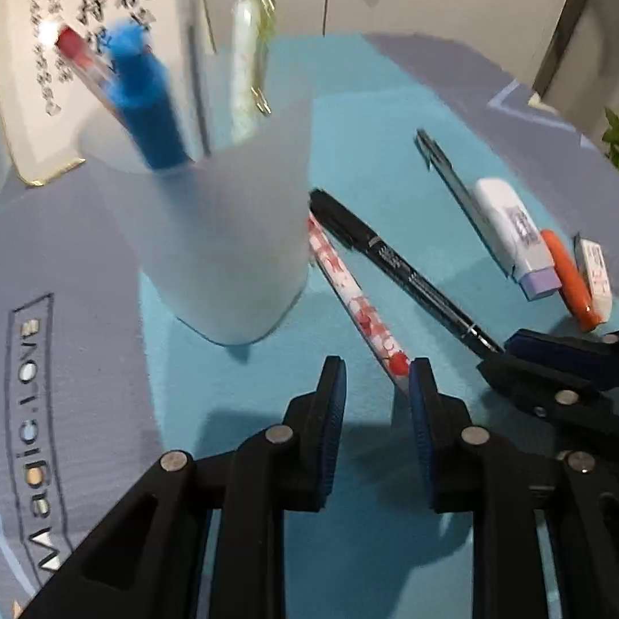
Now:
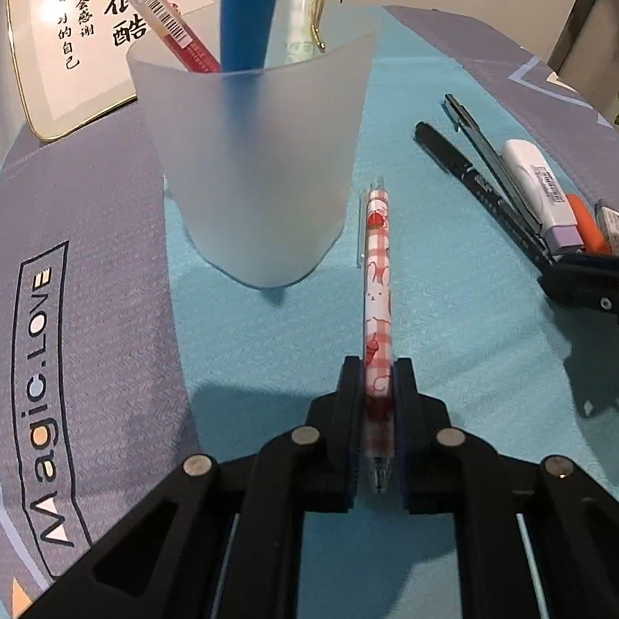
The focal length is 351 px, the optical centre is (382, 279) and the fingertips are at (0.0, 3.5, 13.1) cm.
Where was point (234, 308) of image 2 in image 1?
[203, 364]
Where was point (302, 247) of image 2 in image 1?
[261, 308]
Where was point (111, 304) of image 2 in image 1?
[93, 355]
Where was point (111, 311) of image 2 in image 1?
[92, 362]
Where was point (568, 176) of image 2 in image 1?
[545, 209]
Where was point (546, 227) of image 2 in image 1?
[521, 273]
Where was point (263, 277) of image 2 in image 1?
[229, 335]
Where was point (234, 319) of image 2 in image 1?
[204, 374]
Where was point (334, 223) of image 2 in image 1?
[293, 281]
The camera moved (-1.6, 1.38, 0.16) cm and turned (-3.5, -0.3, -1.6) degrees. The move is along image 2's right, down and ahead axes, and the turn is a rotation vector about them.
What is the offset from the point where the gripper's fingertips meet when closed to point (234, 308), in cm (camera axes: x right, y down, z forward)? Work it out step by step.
Match in image 1: (203, 364)
Lens distortion: too large to triangulate
Estimated depth ≈ 13.2 cm
Right of the camera ≈ -6.0 cm
Down from the camera ≈ 1.2 cm
From the fingertips = (right, down, depth) - fingertips = (-6.0, 1.2, 13.2) - (0.0, 3.5, 13.1) = (-6.0, -2.3, 0.1) cm
Would closing now pinch that exact spot? no
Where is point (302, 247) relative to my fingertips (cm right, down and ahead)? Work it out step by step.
Match in image 1: (261, 308)
Lens distortion: too large to triangulate
Estimated depth ≈ 12.7 cm
Right of the camera = (x - centre x) × depth / focal length = (302 - 382) × 12.7 / 351 = -2.9 cm
Down from the camera = (y - centre y) × depth / focal length = (247 - 279) × 12.7 / 351 = -1.2 cm
From the fingertips = (right, down, depth) - fingertips = (-2.9, -1.2, 12.7) - (0.0, 3.5, 13.1) = (-2.9, -4.7, -0.4) cm
Would closing now pinch that exact spot? no
